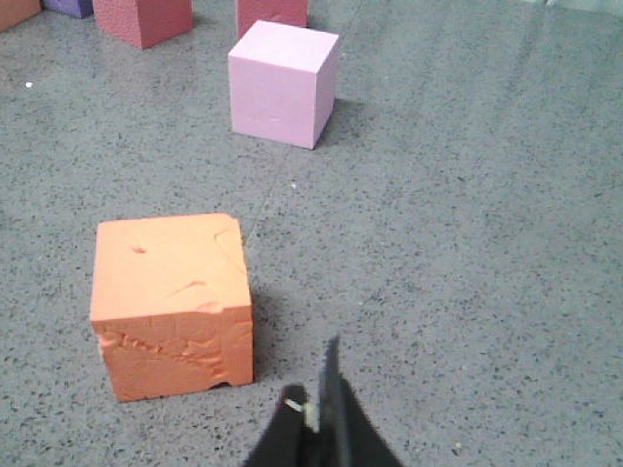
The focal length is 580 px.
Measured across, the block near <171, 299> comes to 6.2 centimetres.
